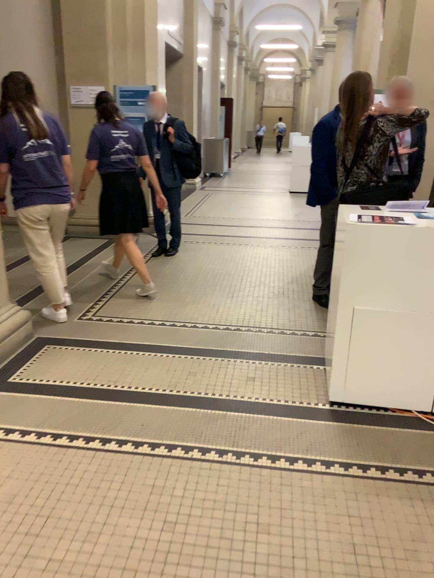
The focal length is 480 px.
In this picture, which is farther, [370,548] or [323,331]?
[323,331]

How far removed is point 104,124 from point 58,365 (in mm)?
1952

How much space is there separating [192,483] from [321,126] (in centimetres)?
285

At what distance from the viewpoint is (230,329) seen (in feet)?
11.6

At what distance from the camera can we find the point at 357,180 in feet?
10.3

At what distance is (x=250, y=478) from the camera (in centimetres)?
202

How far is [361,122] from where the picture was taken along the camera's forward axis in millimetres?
3037

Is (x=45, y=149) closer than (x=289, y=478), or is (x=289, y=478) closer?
(x=289, y=478)

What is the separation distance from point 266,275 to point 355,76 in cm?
209

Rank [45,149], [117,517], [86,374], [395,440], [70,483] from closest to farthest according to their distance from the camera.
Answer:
[117,517], [70,483], [395,440], [86,374], [45,149]

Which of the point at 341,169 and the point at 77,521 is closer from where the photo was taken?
the point at 77,521

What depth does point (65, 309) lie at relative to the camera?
12.0 feet

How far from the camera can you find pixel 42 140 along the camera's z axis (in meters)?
3.16

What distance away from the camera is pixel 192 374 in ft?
9.39

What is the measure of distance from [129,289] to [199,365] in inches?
60.2

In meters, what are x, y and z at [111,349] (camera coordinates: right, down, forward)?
(-0.70, 0.45, 3.18)

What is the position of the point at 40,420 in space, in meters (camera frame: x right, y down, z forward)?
(-0.86, 0.68, 2.36)

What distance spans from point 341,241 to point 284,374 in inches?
37.8

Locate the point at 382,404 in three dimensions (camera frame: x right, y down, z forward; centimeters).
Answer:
(88, 65, 255)

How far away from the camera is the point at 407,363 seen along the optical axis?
2447 mm

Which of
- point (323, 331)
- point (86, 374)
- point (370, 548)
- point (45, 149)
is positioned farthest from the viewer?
point (323, 331)

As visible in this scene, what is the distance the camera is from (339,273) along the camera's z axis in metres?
2.38

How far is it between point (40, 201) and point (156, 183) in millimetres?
1262
